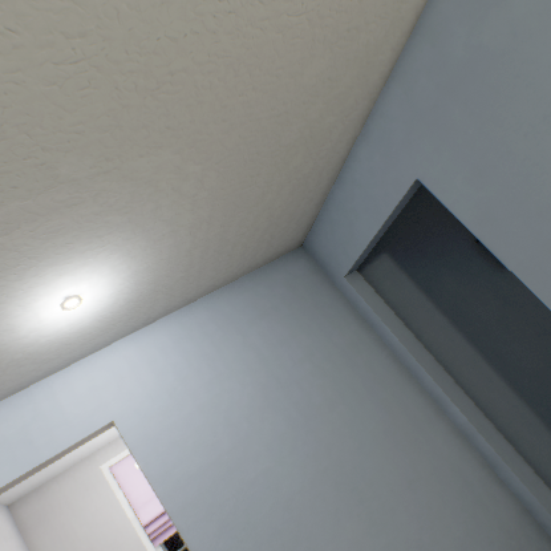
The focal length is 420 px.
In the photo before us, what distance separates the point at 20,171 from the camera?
120 cm

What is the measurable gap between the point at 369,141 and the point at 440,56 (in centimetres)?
51

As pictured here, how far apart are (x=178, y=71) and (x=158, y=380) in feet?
5.34

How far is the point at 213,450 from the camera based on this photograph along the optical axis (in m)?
2.21

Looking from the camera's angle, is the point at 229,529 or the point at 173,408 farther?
the point at 173,408

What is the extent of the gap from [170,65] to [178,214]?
2.22ft

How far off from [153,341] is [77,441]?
2.24ft

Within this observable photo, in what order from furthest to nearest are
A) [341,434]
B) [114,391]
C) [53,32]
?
1. [341,434]
2. [114,391]
3. [53,32]

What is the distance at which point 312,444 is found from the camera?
2374mm

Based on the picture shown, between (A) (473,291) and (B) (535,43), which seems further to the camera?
(A) (473,291)

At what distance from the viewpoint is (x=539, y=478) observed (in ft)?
8.18

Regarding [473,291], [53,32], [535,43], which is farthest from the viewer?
[473,291]

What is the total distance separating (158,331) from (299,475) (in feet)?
3.84

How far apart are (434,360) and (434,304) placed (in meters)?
0.55

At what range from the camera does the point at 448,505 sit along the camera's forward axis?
93.9 inches

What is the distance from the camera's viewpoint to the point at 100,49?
1105mm

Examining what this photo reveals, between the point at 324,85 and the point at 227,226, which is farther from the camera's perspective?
the point at 227,226

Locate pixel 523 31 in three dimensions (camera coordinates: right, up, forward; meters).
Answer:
(0.87, 0.85, 1.68)

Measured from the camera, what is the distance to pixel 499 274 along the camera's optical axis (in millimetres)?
3535

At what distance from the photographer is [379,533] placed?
2199mm

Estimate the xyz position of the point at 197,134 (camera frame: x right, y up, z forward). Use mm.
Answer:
(-285, 492, 1566)

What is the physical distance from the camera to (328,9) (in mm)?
1545

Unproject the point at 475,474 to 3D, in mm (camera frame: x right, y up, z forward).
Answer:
(1203, -1211, 2534)
